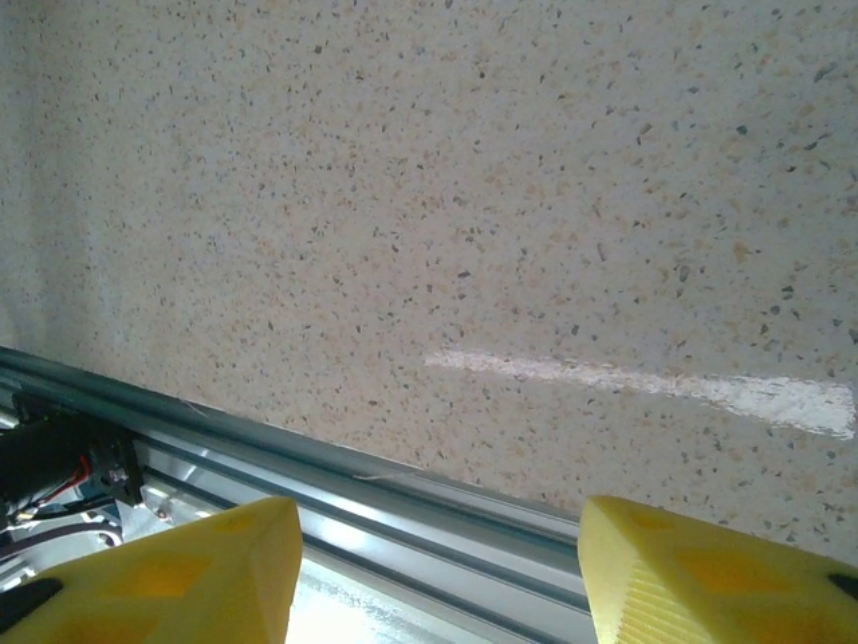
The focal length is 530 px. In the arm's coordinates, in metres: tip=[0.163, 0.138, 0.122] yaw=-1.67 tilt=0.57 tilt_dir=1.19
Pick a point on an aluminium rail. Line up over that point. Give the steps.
Aluminium rail: at (337, 470)
Spot straight below the gripper: (607, 339)
Offset right in the picture ≈ -0.143 m
Offset up in the picture ≈ -0.103 m
Picture right, in the arm's axes = (cos(yaw), sin(yaw)) = (cos(-1.67), sin(-1.67)) = (-0.099, -0.995)
Picture up, in the arm's axes = (-sin(yaw), cos(yaw)) = (0.995, -0.099)
Move = offset right × picture right + offset up × picture up = -0.143 × (-0.099, -0.995) + (-0.103) × (0.995, -0.099) = (-0.088, 0.152) m
Goal = tip + move = (0.163, 0.138) + (-0.088, 0.152) = (0.075, 0.290) m
Distance to move = √((-0.088)² + 0.152²) = 0.176 m
Lined up before moving (within 0.02 m)? 0.176 ≥ 0.02, so no
